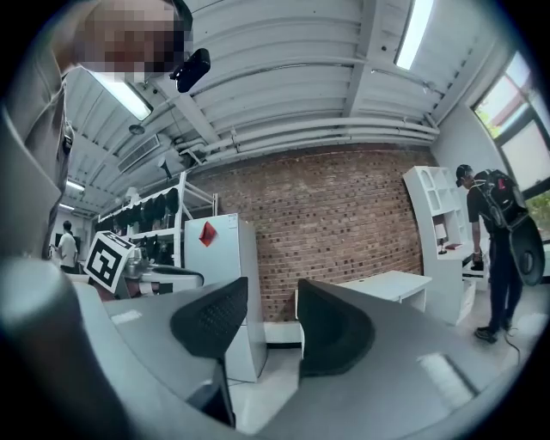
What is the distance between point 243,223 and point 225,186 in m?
0.935

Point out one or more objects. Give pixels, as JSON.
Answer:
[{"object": "desk", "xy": [388, 284]}]

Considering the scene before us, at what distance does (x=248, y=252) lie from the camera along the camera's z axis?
112.8cm

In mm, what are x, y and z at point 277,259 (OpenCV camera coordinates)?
(49, 461, 1429)

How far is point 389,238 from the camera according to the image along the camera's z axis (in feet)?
4.070

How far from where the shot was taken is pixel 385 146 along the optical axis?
1.477 metres

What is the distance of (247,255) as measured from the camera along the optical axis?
42.29 inches

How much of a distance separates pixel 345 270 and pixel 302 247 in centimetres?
55.5

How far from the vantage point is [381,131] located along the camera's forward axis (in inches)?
49.14

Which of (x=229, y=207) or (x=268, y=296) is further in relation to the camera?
(x=229, y=207)

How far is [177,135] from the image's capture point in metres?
1.510

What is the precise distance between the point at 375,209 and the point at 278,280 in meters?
1.435

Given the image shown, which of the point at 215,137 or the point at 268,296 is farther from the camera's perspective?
the point at 215,137

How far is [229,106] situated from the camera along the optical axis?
128.0 cm

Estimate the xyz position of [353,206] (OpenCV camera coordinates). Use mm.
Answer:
(960, -137, 1401)

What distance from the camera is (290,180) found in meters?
1.609

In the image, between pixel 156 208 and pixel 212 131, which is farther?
pixel 212 131

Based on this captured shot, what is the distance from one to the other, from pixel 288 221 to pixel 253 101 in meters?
1.535
